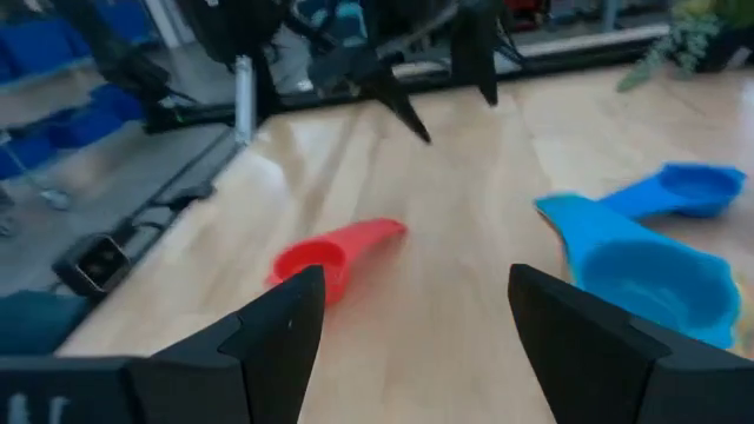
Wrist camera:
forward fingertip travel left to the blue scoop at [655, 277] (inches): 3.2
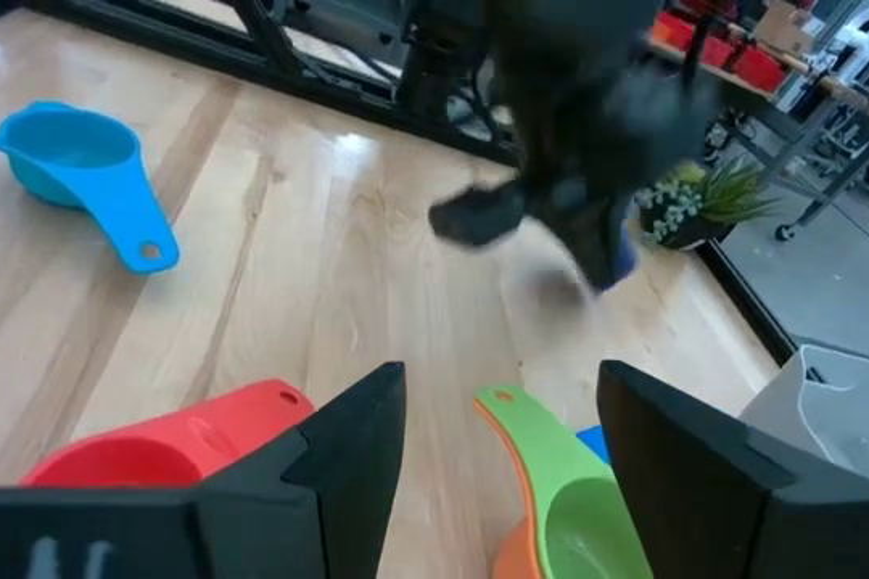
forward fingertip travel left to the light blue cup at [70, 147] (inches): 8.8
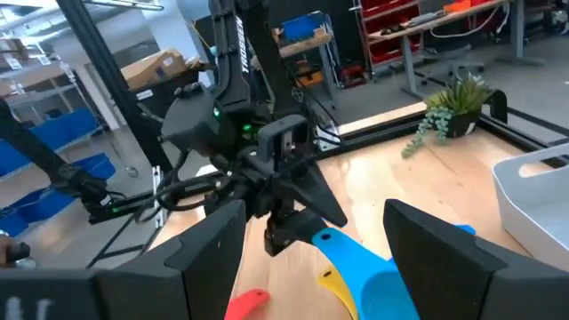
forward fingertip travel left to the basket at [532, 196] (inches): 8.7
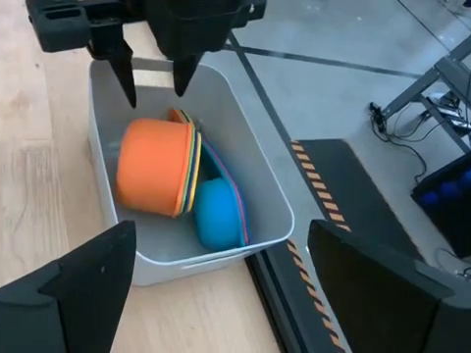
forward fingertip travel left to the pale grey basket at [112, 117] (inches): 9.1
